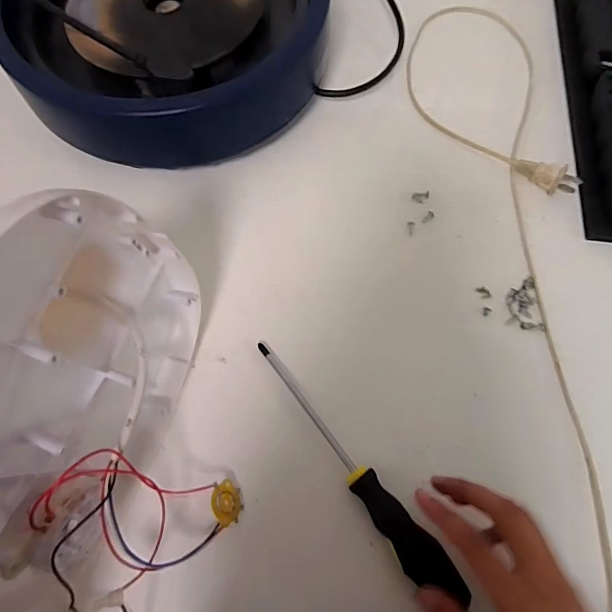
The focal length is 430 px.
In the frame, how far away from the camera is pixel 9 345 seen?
220mm

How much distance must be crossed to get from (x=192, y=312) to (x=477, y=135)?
337 mm

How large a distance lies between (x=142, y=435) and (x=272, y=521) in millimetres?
116

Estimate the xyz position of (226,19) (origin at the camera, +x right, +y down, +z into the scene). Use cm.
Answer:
(-7.1, -25.7, 38.5)

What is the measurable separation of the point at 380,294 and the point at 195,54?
0.856 feet

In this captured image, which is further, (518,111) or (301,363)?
(518,111)

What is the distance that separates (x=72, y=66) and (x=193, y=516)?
17.17 inches

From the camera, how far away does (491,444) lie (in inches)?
13.53

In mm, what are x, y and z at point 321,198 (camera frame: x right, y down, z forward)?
(15, -100, 397)

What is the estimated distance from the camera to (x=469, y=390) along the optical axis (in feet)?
1.171

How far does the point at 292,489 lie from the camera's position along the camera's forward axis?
0.319 metres

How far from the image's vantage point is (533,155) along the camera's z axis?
16.52 inches

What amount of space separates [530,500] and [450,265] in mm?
198

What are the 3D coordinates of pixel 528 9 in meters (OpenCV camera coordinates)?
(0.259, -0.346, 0.500)

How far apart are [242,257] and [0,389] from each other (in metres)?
0.208

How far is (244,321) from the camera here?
0.363 metres

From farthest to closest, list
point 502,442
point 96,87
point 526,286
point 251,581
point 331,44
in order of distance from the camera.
1. point 331,44
2. point 96,87
3. point 526,286
4. point 502,442
5. point 251,581

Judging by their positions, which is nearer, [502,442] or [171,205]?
[502,442]

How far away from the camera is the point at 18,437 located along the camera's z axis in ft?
0.785

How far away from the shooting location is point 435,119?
451mm

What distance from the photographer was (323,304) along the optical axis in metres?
0.377

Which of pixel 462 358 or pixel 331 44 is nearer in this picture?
pixel 462 358

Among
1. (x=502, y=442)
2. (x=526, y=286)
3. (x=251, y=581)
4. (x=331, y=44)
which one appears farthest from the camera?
(x=331, y=44)
